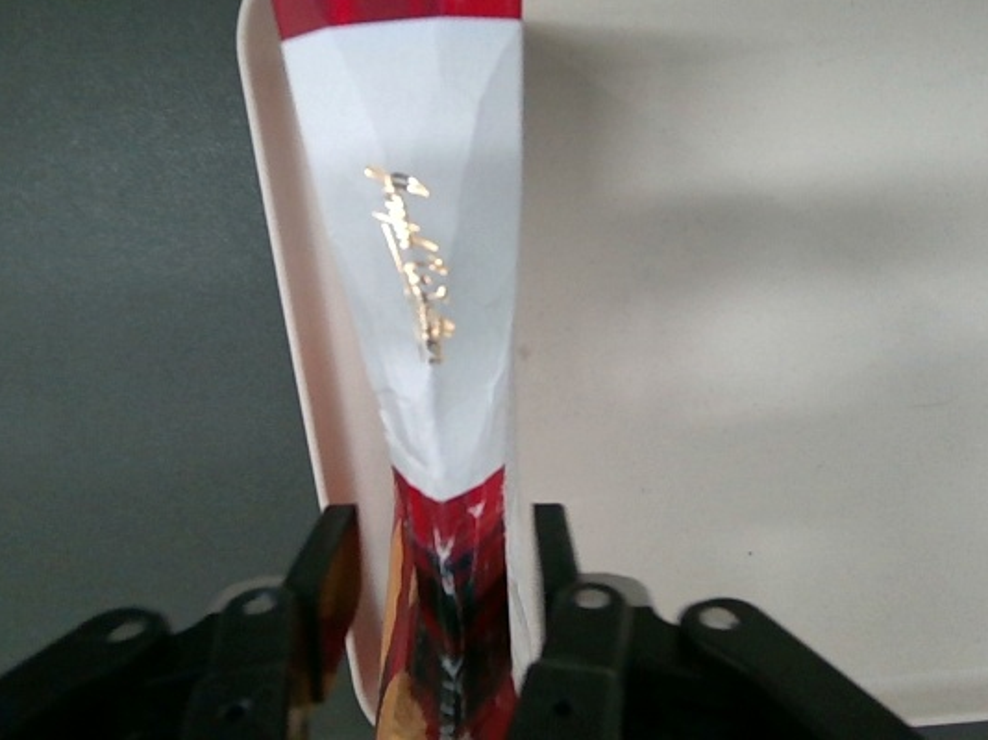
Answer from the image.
Ignoring left-right and up-down, how far ahead of the fingers along the tool axis is the pale cream tray near (781, 315)?

Looks like 2.5 inches.

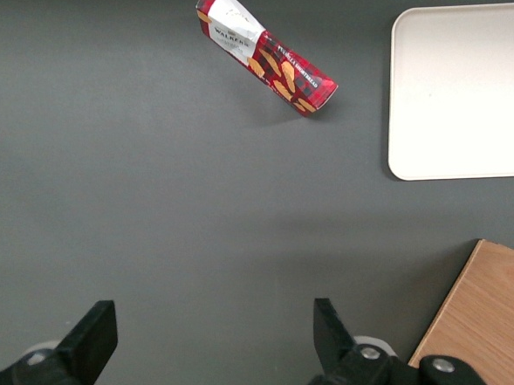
Ignoring left-right and up-down, how far ahead of the fingers along the tool axis is the box near (265, 49)?

Looks like 12.8 inches.

